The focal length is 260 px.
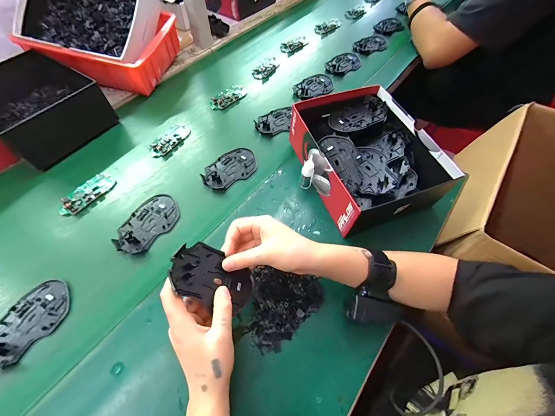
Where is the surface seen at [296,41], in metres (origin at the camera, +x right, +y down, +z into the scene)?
(0.055, -0.479, 0.745)

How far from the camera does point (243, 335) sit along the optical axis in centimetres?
35.0

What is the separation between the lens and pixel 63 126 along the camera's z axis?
19.38 inches

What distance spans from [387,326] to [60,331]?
0.443 m

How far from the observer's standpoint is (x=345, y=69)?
682 mm

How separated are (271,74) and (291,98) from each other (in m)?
0.110

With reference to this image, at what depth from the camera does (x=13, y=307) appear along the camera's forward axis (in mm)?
365

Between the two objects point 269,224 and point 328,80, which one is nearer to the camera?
point 269,224

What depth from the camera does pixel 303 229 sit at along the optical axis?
0.438 metres

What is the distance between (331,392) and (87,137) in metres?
0.627

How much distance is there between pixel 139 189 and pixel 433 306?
51.3 cm

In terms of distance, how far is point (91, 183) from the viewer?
47.6cm

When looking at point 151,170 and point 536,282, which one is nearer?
point 536,282

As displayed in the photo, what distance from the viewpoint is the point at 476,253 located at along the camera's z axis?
37.3 cm

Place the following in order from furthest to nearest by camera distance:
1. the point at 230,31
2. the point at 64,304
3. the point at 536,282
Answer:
the point at 230,31 → the point at 64,304 → the point at 536,282

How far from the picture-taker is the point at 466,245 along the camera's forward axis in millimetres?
379

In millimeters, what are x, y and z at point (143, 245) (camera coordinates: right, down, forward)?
(-216, 61, 416)

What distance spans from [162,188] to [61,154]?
225 mm

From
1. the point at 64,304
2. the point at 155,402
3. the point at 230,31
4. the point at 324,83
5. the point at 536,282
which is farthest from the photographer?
the point at 230,31

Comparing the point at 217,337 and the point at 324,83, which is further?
the point at 324,83

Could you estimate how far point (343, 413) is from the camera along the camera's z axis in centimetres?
31.9

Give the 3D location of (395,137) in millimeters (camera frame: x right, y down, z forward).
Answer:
(222, -133, 486)

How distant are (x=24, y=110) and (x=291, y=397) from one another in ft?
2.510
